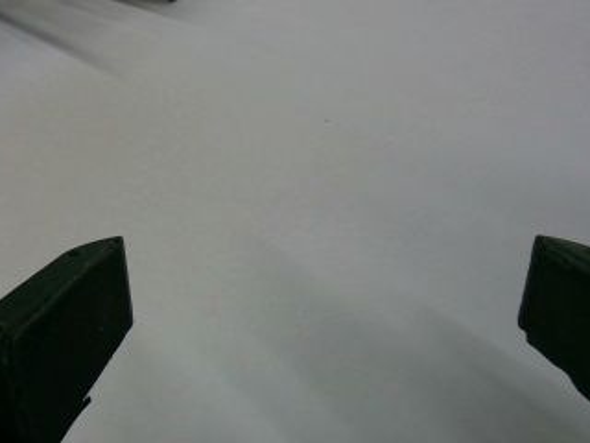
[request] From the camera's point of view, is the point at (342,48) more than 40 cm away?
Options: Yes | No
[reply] No
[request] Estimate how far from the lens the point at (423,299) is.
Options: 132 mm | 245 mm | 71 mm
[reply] 132 mm
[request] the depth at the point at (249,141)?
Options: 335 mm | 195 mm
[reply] 195 mm
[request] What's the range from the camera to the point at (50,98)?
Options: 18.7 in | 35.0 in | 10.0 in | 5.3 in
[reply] 10.0 in
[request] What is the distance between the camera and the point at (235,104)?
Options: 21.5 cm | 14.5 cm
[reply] 21.5 cm
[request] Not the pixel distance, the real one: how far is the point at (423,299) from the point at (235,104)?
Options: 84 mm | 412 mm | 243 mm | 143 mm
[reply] 143 mm
